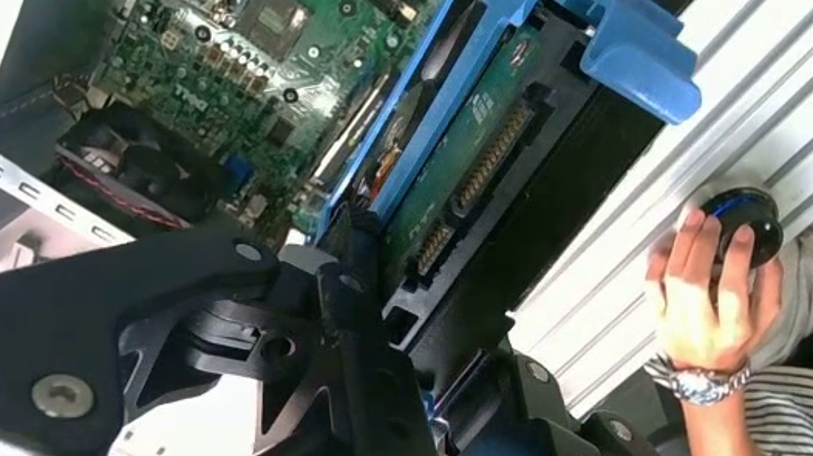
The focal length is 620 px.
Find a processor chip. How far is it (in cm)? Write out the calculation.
Location: (272, 20)
Opposite edges: (246, 2), (297, 37)
Apparent span = √((297 - 246)² + (37 - 2)²) = 62 px
Actual span ≈ 4.1 cm
Depth = focal length · actual span / apparent span = 620 · 4.1 / 62 = 41.0 cm
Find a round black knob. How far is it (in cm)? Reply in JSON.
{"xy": [739, 206], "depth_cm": 47.0}
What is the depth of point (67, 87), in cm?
41.2
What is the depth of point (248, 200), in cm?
48.3
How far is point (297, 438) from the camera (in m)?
0.082
